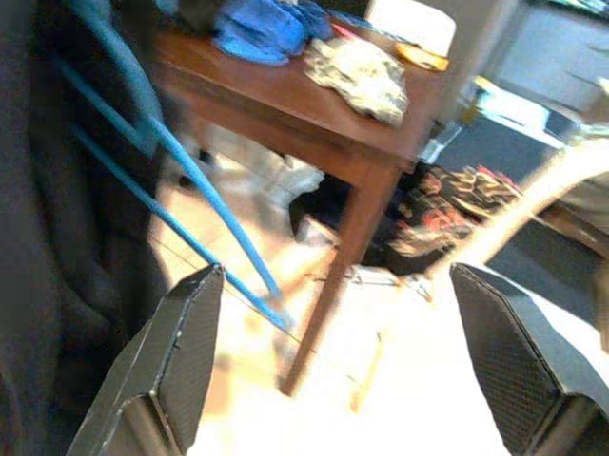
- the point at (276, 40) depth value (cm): 69.2
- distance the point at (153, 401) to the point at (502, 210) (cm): 67.4
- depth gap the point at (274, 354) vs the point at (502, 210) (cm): 36.8
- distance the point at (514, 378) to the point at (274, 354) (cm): 98.4
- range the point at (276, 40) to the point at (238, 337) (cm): 72.6
